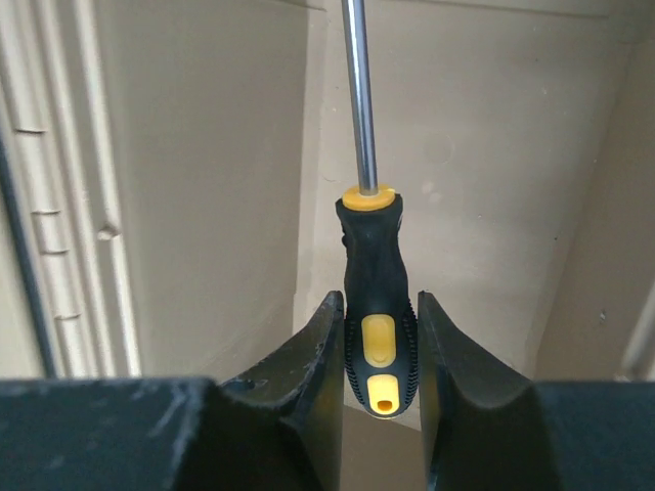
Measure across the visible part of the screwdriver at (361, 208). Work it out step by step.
Real size ≈ 1.8 cm
Edges: (337, 210), (401, 207)
Apparent size = √((401 − 337)² + (210 − 207)²) = 64 px
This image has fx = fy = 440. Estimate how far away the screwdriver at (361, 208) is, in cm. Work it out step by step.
Depth = focal length × real size / apparent size = 440 × 1.8 / 64 = 12.4 cm
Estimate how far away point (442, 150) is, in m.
0.286
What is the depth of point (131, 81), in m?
0.167
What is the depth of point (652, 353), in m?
0.125
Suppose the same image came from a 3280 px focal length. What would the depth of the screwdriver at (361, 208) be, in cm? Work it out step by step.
Depth = focal length × real size / apparent size = 3280 × 1.8 / 64 = 92.2 cm
